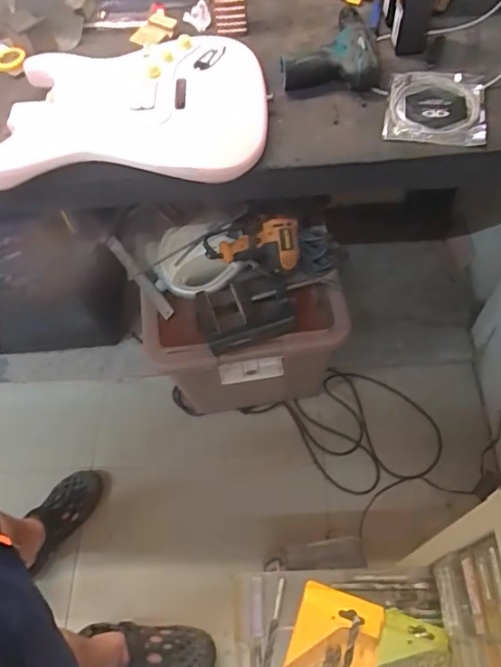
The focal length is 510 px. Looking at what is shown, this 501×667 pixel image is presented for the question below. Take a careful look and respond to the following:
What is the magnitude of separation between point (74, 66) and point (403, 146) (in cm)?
54.4

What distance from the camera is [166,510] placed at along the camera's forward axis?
4.122ft

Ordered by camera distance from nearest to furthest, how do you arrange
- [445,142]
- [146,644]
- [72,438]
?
[445,142] < [146,644] < [72,438]

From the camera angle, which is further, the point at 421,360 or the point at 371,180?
the point at 421,360

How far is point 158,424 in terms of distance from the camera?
1.376 m

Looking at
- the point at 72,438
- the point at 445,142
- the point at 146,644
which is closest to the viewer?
the point at 445,142

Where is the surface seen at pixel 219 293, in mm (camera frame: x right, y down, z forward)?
(-65, -84, 1068)

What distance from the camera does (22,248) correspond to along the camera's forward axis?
1109 mm

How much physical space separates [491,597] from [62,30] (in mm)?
1081

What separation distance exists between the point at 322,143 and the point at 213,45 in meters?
0.251

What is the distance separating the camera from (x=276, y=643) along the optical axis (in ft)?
1.977

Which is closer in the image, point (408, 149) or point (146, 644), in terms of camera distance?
point (408, 149)

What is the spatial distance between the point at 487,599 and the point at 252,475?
88.8cm

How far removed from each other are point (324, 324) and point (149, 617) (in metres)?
0.759

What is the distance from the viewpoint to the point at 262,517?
4.023ft

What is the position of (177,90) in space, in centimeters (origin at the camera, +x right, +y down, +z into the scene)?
(-11.4, -38.1, 79.8)

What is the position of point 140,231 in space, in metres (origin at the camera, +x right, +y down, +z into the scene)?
(-0.243, -0.225, 1.126)

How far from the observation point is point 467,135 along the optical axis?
754 millimetres

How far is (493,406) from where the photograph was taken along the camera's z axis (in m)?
1.291

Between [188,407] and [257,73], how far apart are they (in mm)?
864

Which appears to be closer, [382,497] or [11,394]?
[382,497]

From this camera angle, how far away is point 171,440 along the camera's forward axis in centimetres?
134.4

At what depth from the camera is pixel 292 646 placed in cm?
59.3
